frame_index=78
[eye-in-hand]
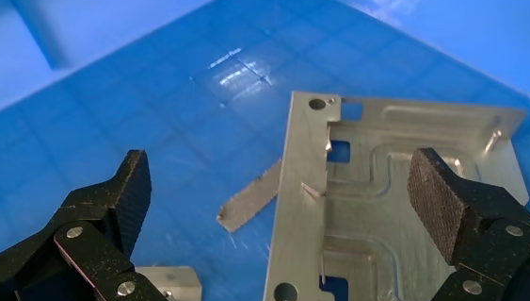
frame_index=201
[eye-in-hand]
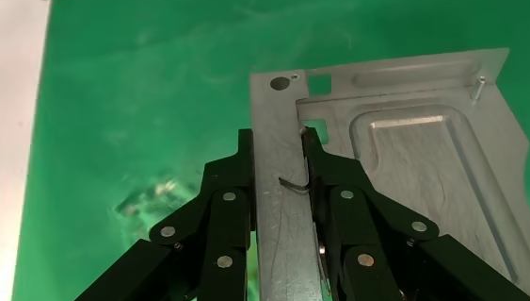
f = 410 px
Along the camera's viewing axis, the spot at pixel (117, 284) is 91 mm out.
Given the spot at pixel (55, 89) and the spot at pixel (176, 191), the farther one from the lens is the spot at pixel (55, 89).
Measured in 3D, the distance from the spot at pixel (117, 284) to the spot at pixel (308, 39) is 190 mm.
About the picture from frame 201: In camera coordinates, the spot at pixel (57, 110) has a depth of 285 mm.
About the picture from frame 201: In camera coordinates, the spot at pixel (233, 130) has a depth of 243 mm.
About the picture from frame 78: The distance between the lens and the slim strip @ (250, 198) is 264 mm.
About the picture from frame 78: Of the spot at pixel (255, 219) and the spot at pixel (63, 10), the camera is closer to the spot at pixel (255, 219).
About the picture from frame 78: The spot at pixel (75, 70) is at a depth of 359 mm.
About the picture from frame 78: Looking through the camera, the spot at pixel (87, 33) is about 347 mm away.
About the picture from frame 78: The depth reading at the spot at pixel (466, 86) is 319 mm.
